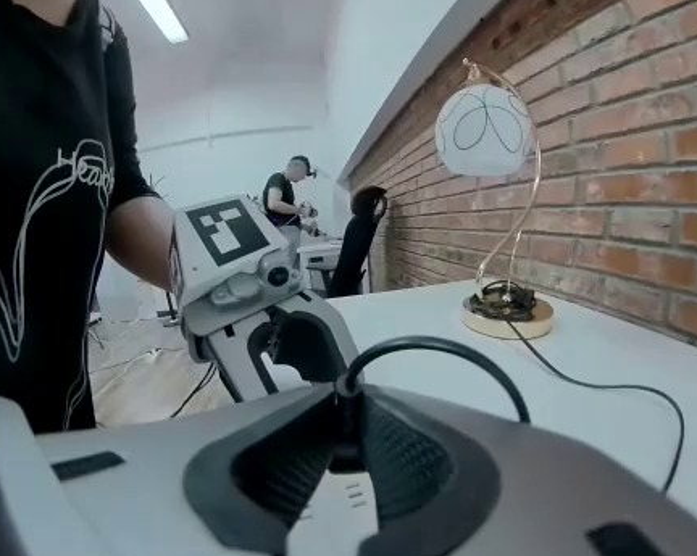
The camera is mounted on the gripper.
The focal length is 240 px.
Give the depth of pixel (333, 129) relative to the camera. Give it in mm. Somewhere near 2222 millimetres.
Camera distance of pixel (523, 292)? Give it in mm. The camera is 342 millimetres from pixel (523, 292).
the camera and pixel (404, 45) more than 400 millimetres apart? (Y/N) Y
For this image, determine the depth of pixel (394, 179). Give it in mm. Its depth is about 1272 millimetres.
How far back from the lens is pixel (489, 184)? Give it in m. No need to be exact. Maybe 0.58 metres.
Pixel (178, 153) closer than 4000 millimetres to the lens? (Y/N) Y
